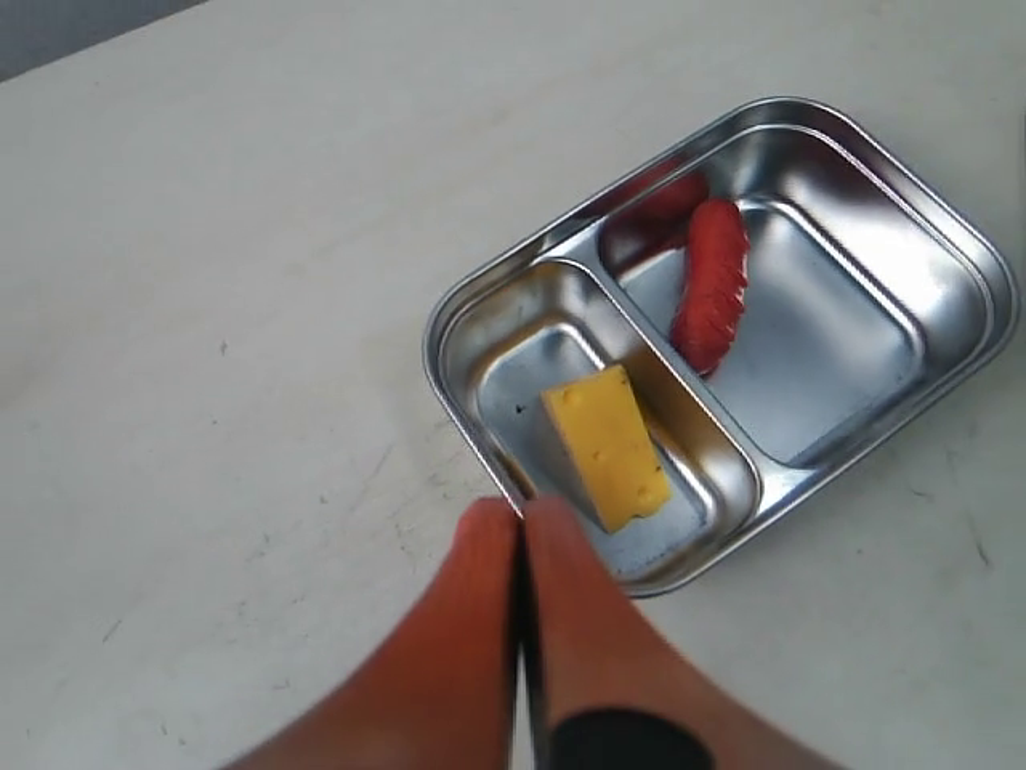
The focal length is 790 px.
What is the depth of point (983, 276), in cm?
32.8
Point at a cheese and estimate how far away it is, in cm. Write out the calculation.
Position in the image: (593, 409)
Endpoints: (574, 463), (647, 435)
Apparent span = √((647 − 574)² + (463 − 435)²) = 78 px
Actual span ≈ 3.4 cm
Distance from the camera = focal length × actual span / apparent span = 790 × 3.4 / 78 = 34.4 cm
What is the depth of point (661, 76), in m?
0.446
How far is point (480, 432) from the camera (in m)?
0.364
